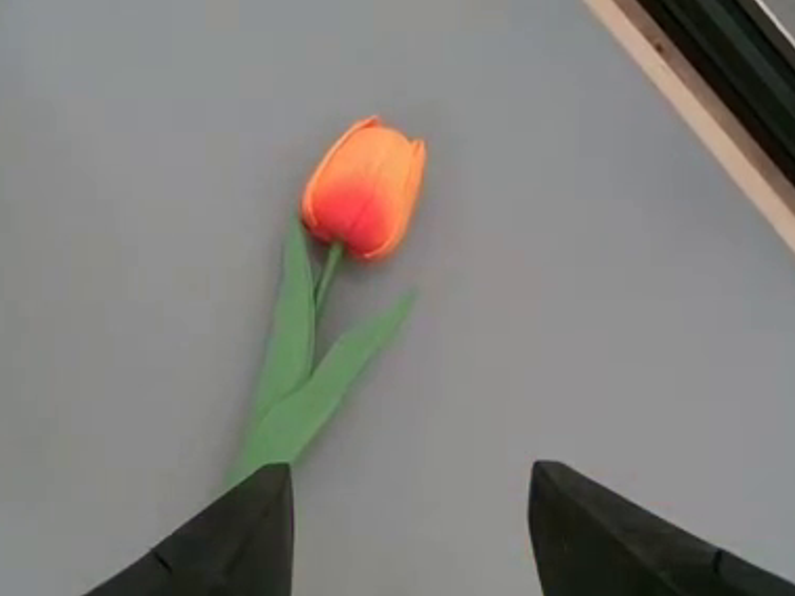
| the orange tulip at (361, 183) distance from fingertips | 5.1in |
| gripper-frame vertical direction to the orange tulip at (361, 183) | up |
